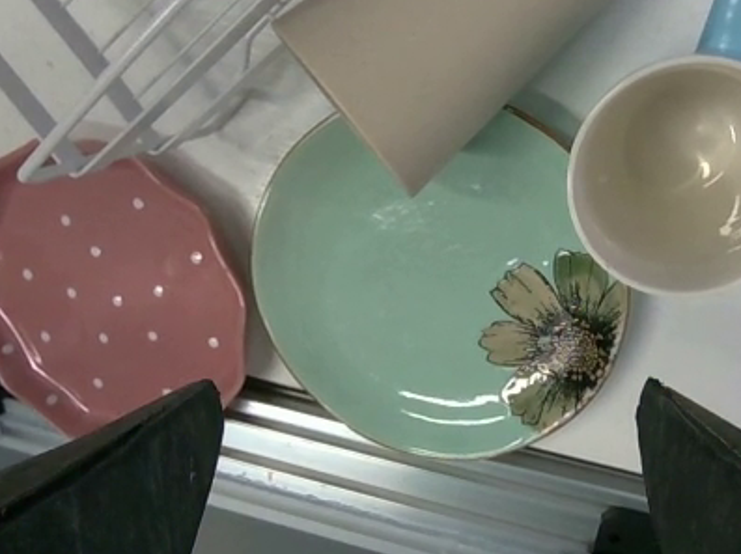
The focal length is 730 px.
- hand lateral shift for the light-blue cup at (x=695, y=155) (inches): right: 5
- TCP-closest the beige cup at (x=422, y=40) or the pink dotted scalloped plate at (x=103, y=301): beige cup
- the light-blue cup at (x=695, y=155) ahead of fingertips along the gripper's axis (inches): 8
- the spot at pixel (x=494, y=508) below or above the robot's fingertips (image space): below
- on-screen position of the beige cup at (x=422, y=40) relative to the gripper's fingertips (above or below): above
